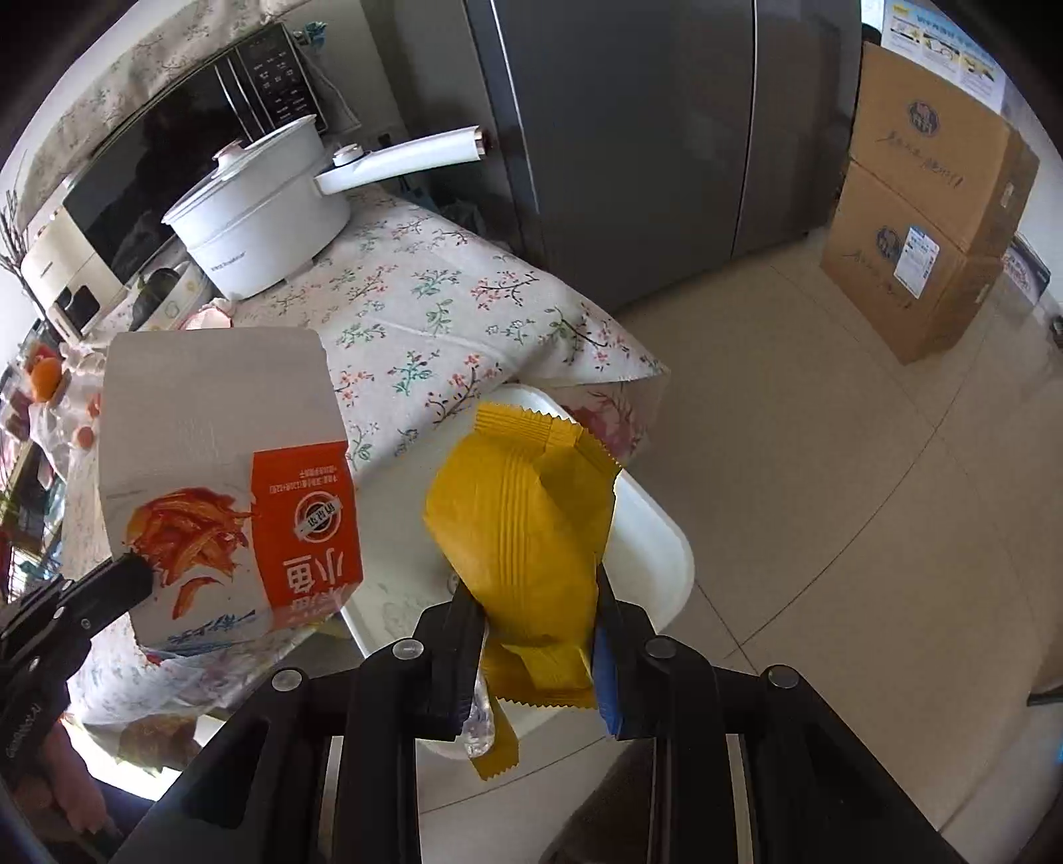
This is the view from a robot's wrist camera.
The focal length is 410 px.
Roughly how far is the torn orange-and-white snack box near column 256, row 565 from the white bin near column 648, row 553 in the actual scene?
=> about 25.9 cm
What's the grasp width for the yellow snack wrapper near column 518, row 508?
=> about 3.9 cm
Out of the white electric pot and the yellow snack wrapper near column 518, row 508, which one is the farther away?
=> the white electric pot
